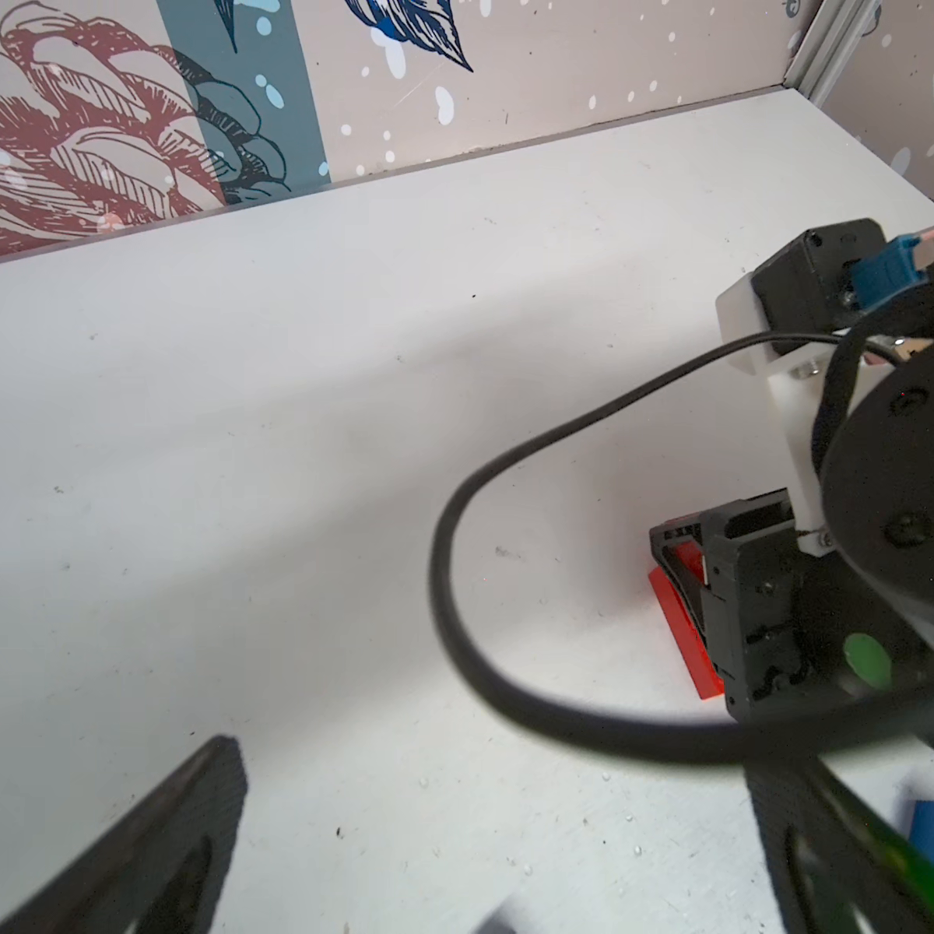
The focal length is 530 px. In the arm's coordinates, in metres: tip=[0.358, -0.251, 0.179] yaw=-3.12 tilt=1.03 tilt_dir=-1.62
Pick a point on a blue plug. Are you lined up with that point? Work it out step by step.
Blue plug: at (878, 274)
Spot straight below the gripper: (446, 786)
Offset right in the image ≈ 0.112 m
Offset up in the image ≈ 0.116 m
Image right, in the arm's axes = (cos(yaw), sin(yaw)) = (cos(-3.12), sin(-3.12)) = (-1.000, -0.022)
Image up, in the arm's axes = (-sin(yaw), cos(yaw)) = (0.022, -1.000)
Move = offset right · image right + offset up · image up = 0.112 · (-1.000, -0.022) + 0.116 · (0.022, -1.000) = (-0.109, -0.118) m
Target = tip + move = (0.358, -0.251) + (-0.109, -0.118) = (0.249, -0.369) m
Length of the move = √((-0.109)² + (-0.118)²) = 0.161 m
Lined up (within 0.02 m)? 0.161 ≥ 0.02, so no
